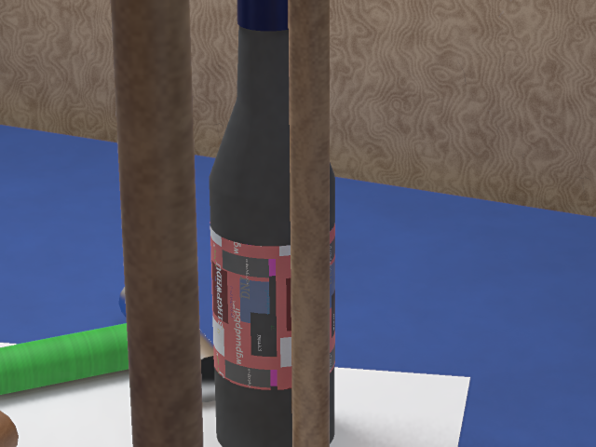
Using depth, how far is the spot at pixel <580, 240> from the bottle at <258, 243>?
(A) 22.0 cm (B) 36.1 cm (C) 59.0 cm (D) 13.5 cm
(B)

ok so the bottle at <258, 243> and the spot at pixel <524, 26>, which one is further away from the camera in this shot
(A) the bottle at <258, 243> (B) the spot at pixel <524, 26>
(B)

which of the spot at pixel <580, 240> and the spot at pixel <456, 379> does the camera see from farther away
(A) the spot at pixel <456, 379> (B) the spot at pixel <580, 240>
(B)

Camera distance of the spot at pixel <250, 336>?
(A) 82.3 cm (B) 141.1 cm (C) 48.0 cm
(A)

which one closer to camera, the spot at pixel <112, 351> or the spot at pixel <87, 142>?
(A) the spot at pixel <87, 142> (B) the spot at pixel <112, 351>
(B)

